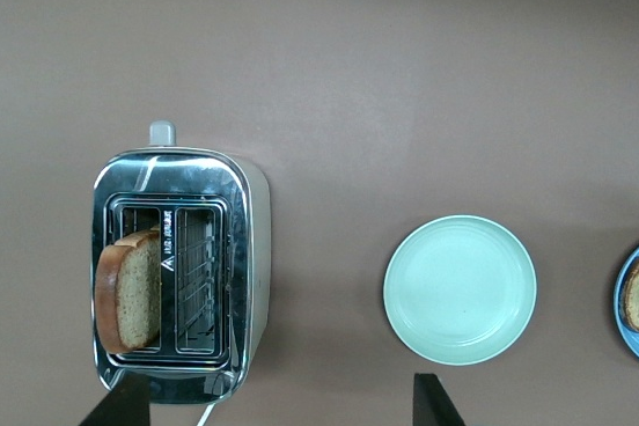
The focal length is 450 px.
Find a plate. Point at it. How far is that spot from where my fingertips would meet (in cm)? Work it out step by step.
Where the fingertips would meet: pixel (283, 383), depth ≈ 16.4 cm
Plate: pixel (461, 278), depth ≈ 59.1 cm
Forward = object depth − fingertip depth = 59.1 − 16.4 = 42.7 cm
Right of the fingertips ≈ 20.8 cm
Down from the fingertips ≈ 2.3 cm
Distance = √(forward² + right² + down²) = √(42.7² + 20.8² + 2.3²) = 47.6 cm
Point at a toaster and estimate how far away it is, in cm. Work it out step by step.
Position in the image: (206, 197)
Opposite edges: (181, 147), (181, 403)
Apparent size = 403 − 147 = 256 px
True size ≈ 24.4 cm
Distance from the camera = focal length × true size / apparent size = 450 × 24.4 / 256 = 42.9 cm
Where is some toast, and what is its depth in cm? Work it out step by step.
Position in the image: (126, 278)
Opposite edges: (127, 236), (127, 351)
Apparent size = 351 − 236 = 115 px
True size ≈ 10.1 cm
Distance from the camera = focal length × true size / apparent size = 450 × 10.1 / 115 = 39.5 cm
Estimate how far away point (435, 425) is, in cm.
12.1
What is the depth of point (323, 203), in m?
0.593
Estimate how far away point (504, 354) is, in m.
0.603
